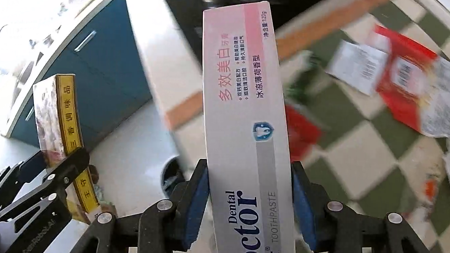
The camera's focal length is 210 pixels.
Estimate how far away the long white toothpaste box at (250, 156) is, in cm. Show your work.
Actual size ~ 4.2 cm
Endpoints: (207, 161), (289, 153)
Size in pixels = sqrt((289 - 207)**2 + (161 - 153)**2) = 82 px
Depth = focal length * actual size / size in pixels = 210 * 4.2 / 82 = 10.8 cm
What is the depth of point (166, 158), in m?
1.107
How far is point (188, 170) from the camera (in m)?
0.271
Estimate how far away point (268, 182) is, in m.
0.098
